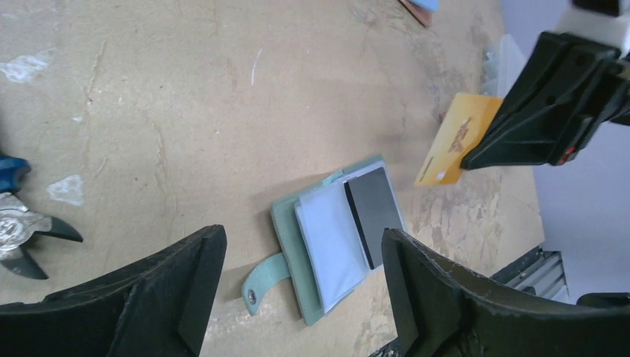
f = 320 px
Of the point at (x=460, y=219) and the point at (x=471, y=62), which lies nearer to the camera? The point at (x=460, y=219)
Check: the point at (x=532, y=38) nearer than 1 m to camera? Yes
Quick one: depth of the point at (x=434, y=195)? 0.415 m
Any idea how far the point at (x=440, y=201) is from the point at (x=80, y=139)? 0.385 m
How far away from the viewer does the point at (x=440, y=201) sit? 0.422 m
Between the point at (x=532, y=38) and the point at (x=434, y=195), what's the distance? 0.532 m
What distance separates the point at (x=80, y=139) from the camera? 0.185 m
